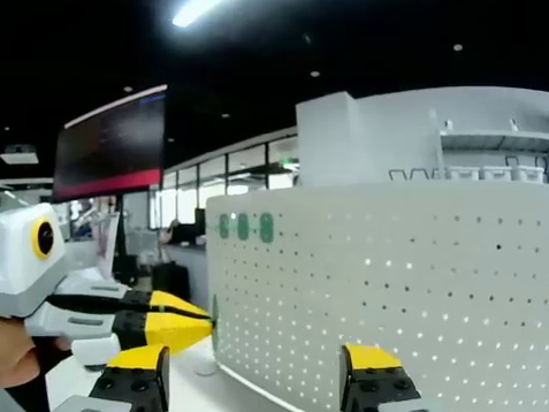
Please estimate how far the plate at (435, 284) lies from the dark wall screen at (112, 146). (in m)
0.893 m
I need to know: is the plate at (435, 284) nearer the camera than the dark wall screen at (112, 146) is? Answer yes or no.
Yes
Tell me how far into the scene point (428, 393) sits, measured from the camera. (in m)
0.182 m
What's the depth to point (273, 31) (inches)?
72.0 in
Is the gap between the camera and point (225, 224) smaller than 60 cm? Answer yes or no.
Yes
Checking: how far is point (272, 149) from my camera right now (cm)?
425.2 cm
